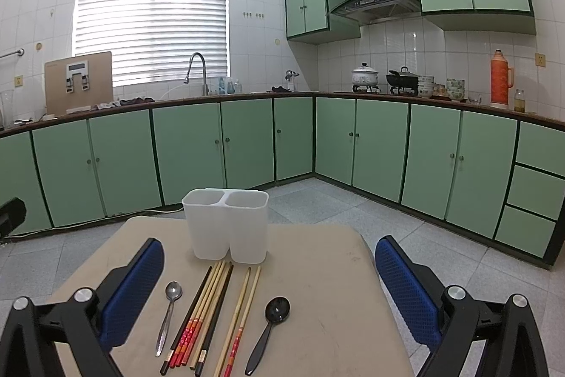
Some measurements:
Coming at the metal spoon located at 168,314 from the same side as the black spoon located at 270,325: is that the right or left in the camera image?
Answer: Right.
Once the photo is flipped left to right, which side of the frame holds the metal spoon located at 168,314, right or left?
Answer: Right.
